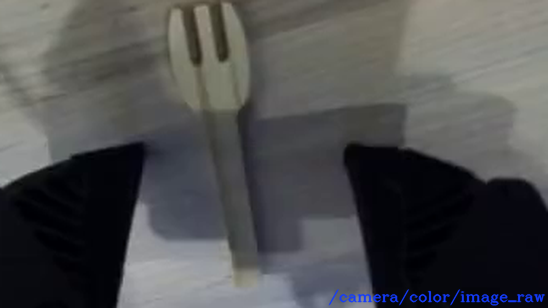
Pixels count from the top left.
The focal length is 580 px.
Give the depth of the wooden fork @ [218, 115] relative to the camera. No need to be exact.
Estimated at 194 mm.
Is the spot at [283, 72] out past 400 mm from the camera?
no
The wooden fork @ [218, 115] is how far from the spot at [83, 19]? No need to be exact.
53 mm
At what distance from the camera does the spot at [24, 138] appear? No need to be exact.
The depth is 199 mm.
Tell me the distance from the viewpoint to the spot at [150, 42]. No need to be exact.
That's 184 mm.
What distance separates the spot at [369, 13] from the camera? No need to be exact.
Somewhere near 182 mm.
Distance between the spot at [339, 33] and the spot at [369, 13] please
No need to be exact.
approx 11 mm
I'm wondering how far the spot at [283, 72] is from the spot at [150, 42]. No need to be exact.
It's about 44 mm.
